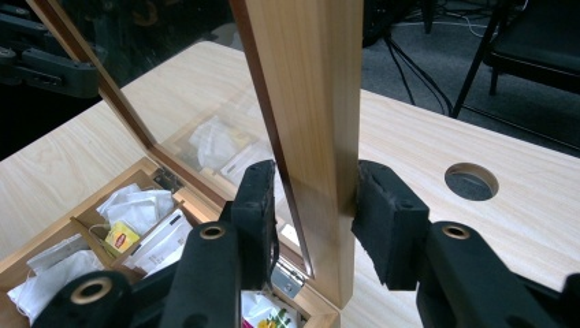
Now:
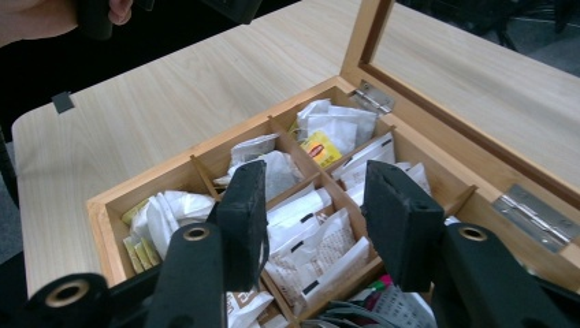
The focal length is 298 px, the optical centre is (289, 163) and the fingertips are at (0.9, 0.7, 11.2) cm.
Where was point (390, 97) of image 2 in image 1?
[178, 174]
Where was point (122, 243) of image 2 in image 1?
out of view
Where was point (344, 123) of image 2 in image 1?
[142, 208]
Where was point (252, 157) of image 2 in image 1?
[54, 263]
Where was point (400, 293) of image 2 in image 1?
out of view
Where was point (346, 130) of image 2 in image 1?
[145, 213]
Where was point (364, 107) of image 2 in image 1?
[164, 185]
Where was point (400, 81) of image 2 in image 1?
[177, 161]
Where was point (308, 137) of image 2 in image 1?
[111, 229]
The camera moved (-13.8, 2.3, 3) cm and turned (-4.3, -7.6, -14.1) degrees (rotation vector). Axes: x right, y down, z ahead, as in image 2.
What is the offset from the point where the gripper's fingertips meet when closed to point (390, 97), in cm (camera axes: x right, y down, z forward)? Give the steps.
Match in image 1: (178, 174)
Lens distortion: small
Corrected for the turn = (178, 174) rotated by (4.3, 7.6, 14.1) degrees = (224, 130)
Disparity in x = 224 - 390 = -166 px
Pixels from centre = 224 - 289 = -65 px
Depth = (focal length * move right - pixels from centre * move ahead) / disparity = (298 * (-13.8) - (-65) * 3) / (-166) = (-4112.4 - (-195)) / (-166) = -3917.4 / (-166) = 23.6 cm
Right of the camera = (x - centre x) * depth / focal length = (390 - 289) * 23.6 / 298 = 8.0 cm
Down from the camera = (y - centre y) * depth / focal length = (97 - 163) * 23.6 / 298 = -5.2 cm
From the fingertips = (right, down, depth) - fingertips = (8.0, -5.2, 23.6) - (0.9, 0.7, 11.2) = (7.1, -5.9, 12.4) cm
Would closing now pinch that exact spot? no
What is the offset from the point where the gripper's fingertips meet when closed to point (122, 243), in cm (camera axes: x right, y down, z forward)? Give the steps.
Match in image 1: out of view, so can't triangulate
Depth by eye ~ 19.6 cm
Right of the camera = (x - centre x) * depth / focal length = (122 - 289) * 19.6 / 298 = -11.0 cm
Down from the camera = (y - centre y) * depth / focal length = (243 - 163) * 19.6 / 298 = 5.3 cm
From the fingertips = (right, down, depth) - fingertips = (-11.0, 5.3, 19.6) - (0.9, 0.7, 11.2) = (-11.9, 4.6, 8.4) cm
Would closing now pinch that exact spot? no
